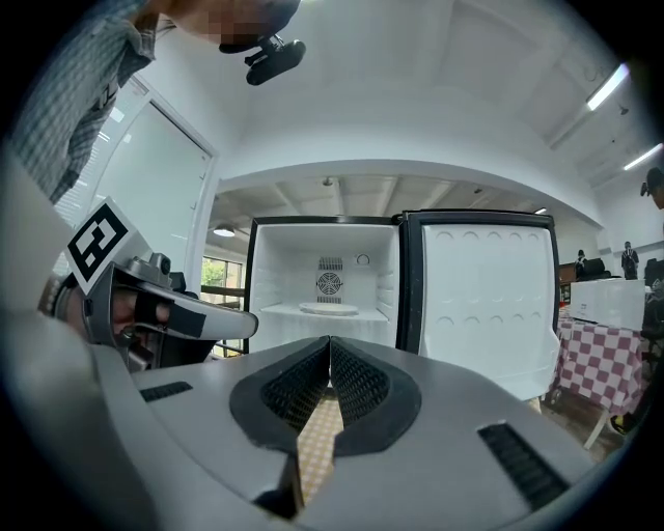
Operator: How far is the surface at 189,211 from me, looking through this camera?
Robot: 112.9 centimetres
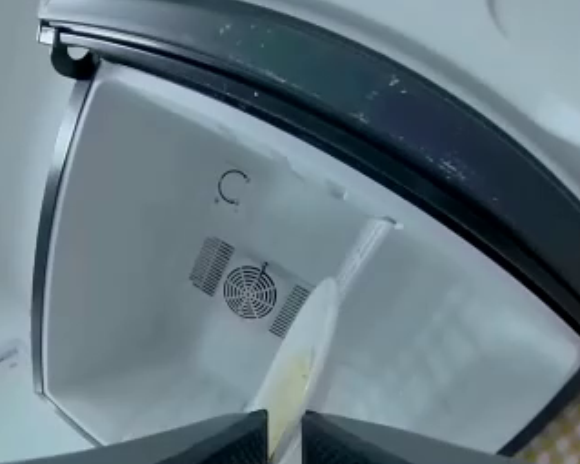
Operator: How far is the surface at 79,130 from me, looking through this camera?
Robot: 18.2 centimetres
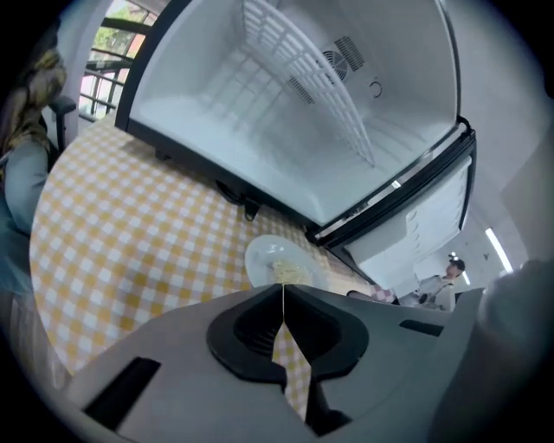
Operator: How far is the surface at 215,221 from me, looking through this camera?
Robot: 16.4 centimetres
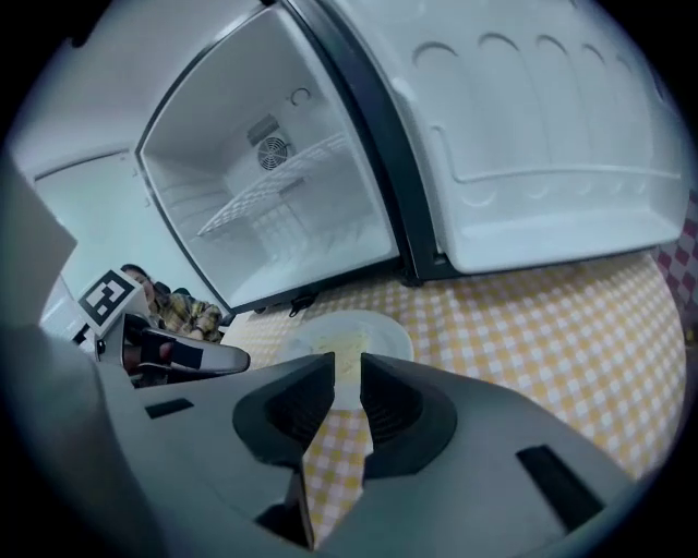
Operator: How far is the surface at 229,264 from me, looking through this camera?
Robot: 34.1 centimetres
